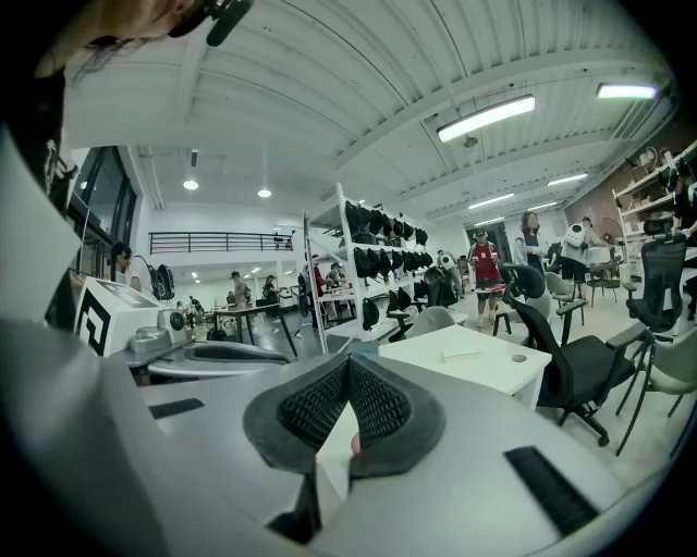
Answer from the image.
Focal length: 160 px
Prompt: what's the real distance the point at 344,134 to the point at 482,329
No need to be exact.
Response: About 12 ft.

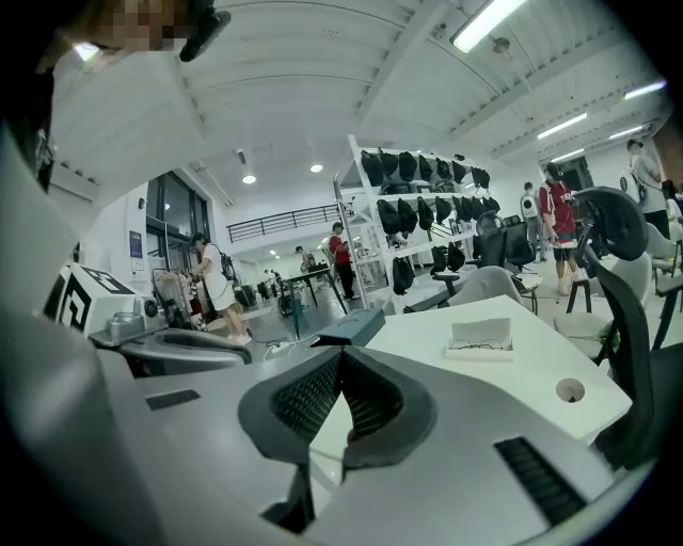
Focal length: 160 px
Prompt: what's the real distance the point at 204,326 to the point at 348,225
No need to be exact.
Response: About 13 ft.

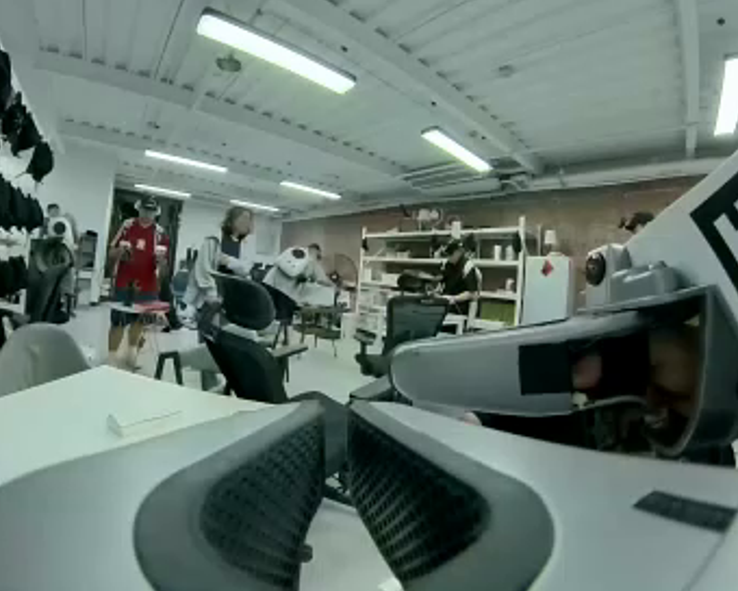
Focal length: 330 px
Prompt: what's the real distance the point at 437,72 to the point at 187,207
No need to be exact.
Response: About 12 ft.

